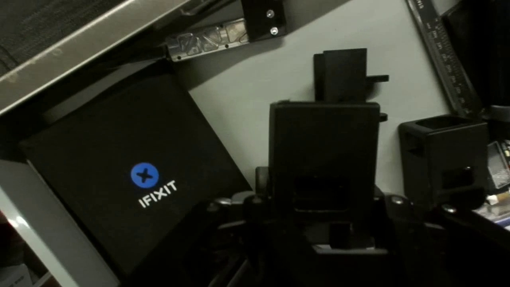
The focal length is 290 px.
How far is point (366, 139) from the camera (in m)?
0.132
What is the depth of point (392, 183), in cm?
26.6
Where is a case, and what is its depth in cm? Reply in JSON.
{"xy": [131, 147], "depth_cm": 22.4}
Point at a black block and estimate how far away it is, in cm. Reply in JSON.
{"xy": [324, 147], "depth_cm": 13.3}
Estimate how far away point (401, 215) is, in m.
0.114
